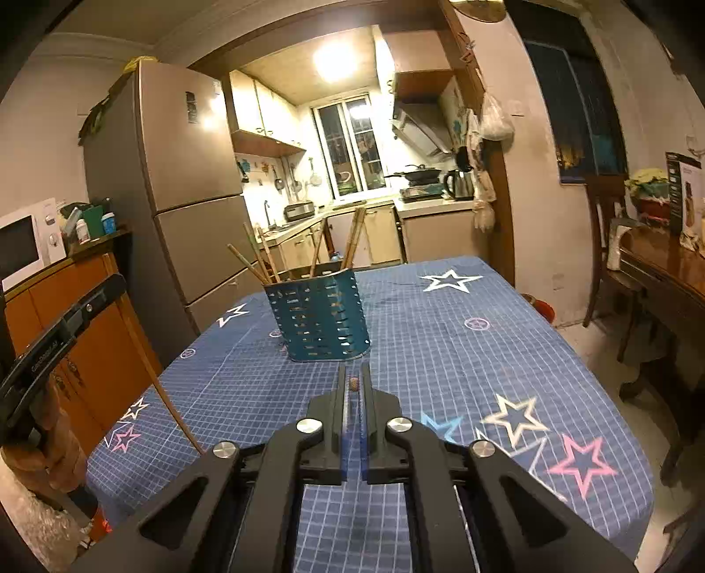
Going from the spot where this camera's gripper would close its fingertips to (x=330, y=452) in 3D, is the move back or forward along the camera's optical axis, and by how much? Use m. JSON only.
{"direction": "back", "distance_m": 0.058}

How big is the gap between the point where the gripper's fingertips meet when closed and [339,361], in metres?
0.296

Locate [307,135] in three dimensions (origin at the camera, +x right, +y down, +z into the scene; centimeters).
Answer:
(-55.5, -210.8, 299.5)

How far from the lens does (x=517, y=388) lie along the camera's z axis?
0.265 m

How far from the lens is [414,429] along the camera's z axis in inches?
2.97

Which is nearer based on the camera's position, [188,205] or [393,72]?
[188,205]

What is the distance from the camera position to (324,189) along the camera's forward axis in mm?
3289

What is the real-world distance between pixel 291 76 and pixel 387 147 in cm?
153.6

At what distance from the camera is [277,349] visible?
1.638ft

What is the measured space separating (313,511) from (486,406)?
8.27 inches

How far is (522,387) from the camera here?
0.264 metres

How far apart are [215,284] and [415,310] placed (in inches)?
32.44

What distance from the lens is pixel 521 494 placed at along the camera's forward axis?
0.152 ft

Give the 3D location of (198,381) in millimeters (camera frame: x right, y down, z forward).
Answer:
(-293, 154, 444)

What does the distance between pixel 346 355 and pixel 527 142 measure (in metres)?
1.393

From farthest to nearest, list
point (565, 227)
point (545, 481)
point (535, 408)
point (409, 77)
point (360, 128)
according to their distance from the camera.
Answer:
point (360, 128), point (409, 77), point (565, 227), point (535, 408), point (545, 481)

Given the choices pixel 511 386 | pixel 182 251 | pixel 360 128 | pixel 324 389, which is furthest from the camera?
pixel 360 128

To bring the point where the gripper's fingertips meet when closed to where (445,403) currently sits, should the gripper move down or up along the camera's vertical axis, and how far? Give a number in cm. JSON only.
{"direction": "down", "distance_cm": 8.2}

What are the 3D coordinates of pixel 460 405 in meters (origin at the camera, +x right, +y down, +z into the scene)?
(0.123, 0.119, 0.274)

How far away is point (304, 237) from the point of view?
217.3cm

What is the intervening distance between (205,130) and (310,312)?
1096 millimetres

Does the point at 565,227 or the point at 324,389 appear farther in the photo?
the point at 565,227

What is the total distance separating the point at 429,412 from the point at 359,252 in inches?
115.01

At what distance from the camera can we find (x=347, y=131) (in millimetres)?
3042

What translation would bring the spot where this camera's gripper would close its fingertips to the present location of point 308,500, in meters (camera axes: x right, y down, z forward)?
(-0.041, 0.152, 0.075)

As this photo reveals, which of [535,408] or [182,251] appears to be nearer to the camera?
[535,408]

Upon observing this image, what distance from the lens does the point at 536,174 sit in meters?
1.050
